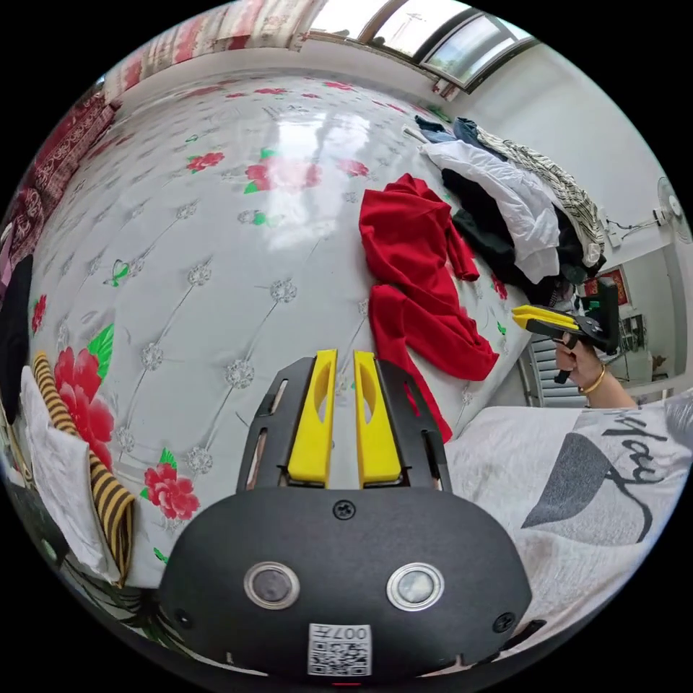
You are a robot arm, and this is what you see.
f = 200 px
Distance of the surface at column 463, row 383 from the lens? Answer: Looks like 11.1 in.
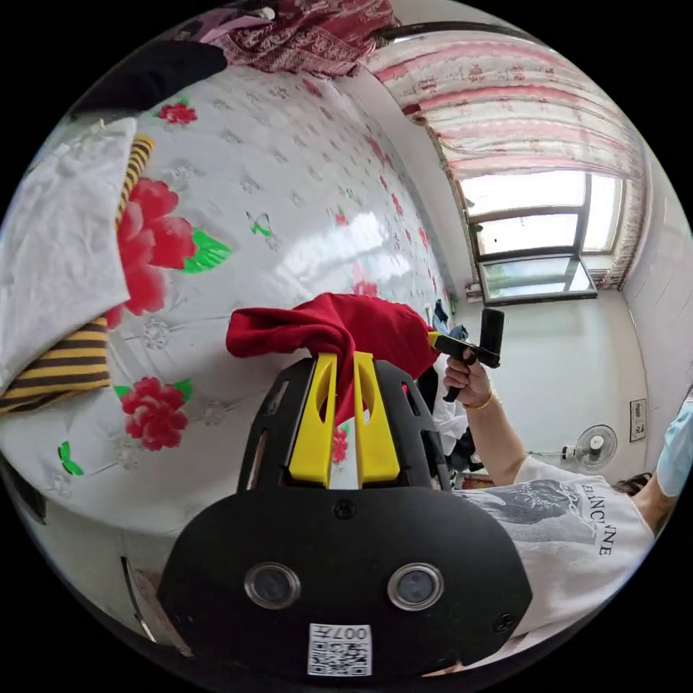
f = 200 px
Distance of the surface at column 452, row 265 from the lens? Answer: Looks like 66.6 in.
